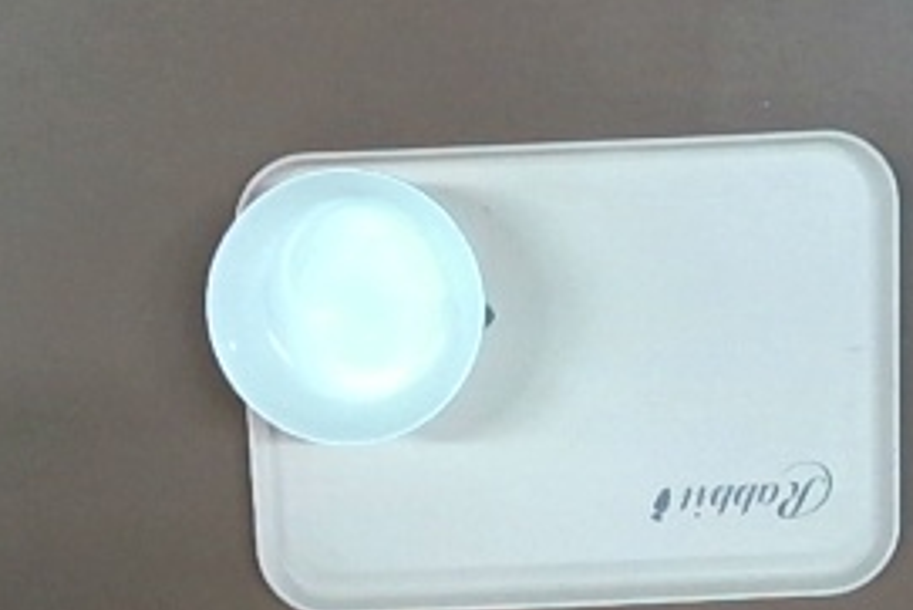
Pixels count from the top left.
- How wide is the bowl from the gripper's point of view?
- Around 118mm.
